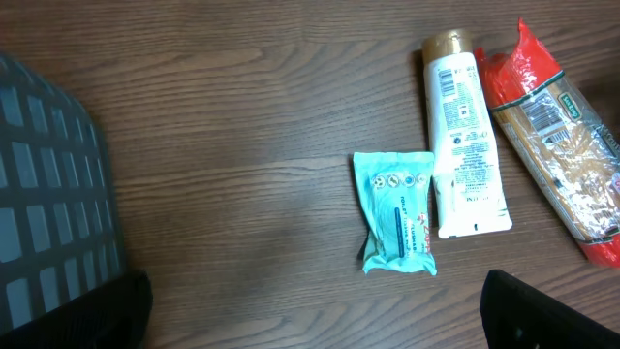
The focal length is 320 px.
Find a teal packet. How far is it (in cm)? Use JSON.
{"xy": [392, 174], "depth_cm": 32.4}
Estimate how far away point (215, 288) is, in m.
0.323
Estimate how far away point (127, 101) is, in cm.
31.7
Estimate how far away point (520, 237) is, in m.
0.364
